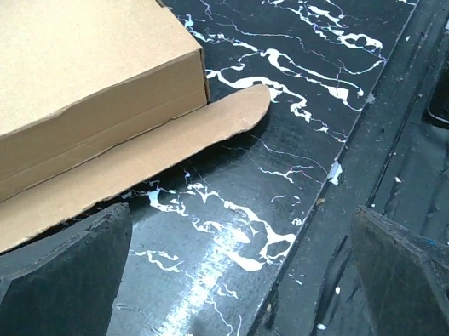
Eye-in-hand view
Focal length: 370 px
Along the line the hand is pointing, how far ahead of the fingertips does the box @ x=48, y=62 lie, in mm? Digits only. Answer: 150
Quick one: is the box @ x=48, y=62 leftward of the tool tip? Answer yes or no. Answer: yes
